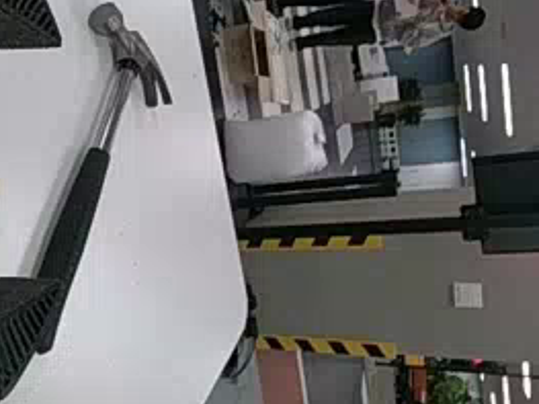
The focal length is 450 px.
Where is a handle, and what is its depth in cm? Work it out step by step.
Pixel: (66, 245)
Edge pixels: (49, 244), (81, 254)
Apparent size = √((81 - 49)² + (254 - 244)²) = 34 px
True size ≈ 2.0 cm
Depth = focal length · true size / apparent size = 450 · 2.0 / 34 = 26.5 cm
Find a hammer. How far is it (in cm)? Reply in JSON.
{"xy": [136, 66], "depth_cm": 36.4}
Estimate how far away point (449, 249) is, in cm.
219.0
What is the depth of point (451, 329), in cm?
220.3
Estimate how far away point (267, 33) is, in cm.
288.1
